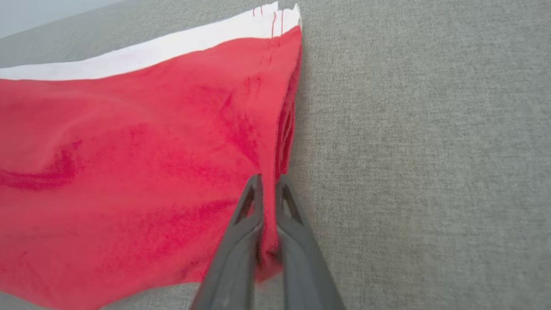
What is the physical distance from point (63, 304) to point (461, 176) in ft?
0.598

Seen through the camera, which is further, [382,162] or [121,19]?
[121,19]

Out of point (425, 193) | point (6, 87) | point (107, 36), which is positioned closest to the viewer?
point (425, 193)

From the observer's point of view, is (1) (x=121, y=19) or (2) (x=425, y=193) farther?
(1) (x=121, y=19)

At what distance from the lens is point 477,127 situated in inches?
4.46

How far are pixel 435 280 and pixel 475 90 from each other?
3.35 inches

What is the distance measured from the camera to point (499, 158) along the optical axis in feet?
0.347

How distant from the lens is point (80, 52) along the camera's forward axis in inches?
9.54

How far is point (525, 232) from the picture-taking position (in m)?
0.093

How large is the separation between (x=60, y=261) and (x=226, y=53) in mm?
142

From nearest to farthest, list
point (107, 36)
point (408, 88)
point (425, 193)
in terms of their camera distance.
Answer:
point (425, 193) < point (408, 88) < point (107, 36)

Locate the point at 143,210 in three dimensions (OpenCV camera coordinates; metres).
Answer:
(-0.063, 0.026, 0.131)

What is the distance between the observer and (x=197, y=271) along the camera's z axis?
115 millimetres

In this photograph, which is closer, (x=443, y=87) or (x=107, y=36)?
(x=443, y=87)

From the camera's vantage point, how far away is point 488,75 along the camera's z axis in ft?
0.405

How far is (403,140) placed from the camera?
0.391ft

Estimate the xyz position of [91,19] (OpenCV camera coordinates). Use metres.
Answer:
(-0.199, -0.146, 0.290)

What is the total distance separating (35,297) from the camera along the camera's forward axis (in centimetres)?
12.9

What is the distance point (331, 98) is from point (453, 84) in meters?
0.056

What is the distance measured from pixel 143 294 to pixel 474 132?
15.8 centimetres

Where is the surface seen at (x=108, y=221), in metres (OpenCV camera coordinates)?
(-0.081, 0.032, 0.132)

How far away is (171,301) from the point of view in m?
0.116

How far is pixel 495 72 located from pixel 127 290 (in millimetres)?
193
